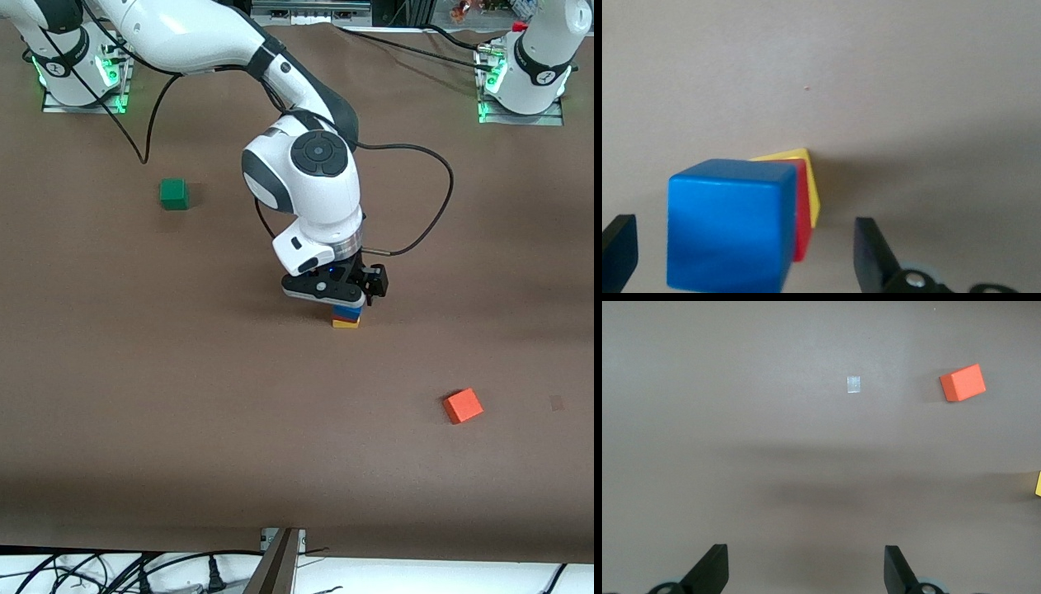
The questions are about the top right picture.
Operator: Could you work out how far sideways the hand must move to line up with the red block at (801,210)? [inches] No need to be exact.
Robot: Right by 1 inch.
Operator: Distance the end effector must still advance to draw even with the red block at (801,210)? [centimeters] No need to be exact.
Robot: 3 centimeters.
